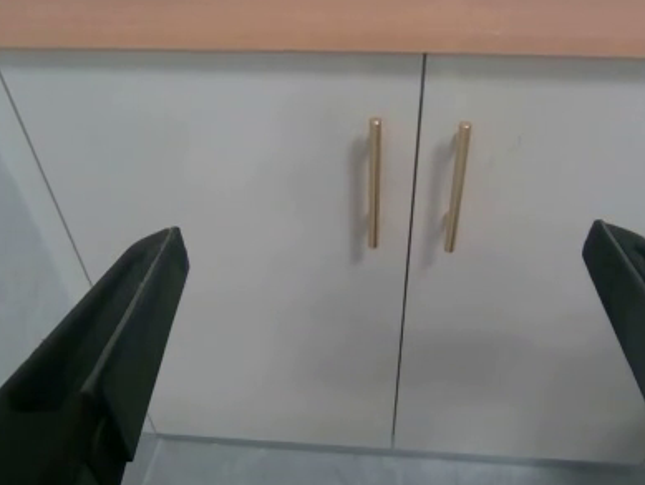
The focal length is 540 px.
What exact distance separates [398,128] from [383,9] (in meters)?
0.114

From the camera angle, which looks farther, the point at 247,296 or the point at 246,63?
the point at 247,296

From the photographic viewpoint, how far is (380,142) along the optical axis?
1.636ft

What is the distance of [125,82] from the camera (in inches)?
19.39

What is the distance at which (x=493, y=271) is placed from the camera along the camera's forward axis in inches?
22.81

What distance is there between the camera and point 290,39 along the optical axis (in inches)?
17.49

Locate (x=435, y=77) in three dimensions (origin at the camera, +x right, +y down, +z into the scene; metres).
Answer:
(0.095, -0.139, 0.453)

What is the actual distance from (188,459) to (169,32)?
76.3 centimetres

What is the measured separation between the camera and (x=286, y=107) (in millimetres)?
488

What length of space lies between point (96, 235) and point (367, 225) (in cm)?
31.1

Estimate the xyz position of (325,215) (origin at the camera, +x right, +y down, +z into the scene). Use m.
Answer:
(0.003, -0.028, 0.558)

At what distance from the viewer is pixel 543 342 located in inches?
25.27

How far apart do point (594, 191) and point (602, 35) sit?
146mm

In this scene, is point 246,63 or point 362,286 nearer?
point 246,63

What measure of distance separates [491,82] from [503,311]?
0.281 m

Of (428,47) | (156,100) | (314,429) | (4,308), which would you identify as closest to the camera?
(428,47)

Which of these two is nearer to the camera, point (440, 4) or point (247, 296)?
point (440, 4)

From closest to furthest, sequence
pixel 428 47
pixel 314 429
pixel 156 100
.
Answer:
1. pixel 428 47
2. pixel 156 100
3. pixel 314 429

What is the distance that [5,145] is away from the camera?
0.556 m

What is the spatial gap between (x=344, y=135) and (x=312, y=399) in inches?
16.78

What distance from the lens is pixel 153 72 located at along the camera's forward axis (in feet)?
1.585

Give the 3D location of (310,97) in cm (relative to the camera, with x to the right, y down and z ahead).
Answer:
(-1.0, -12.7, 47.9)

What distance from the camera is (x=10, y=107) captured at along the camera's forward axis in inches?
20.74
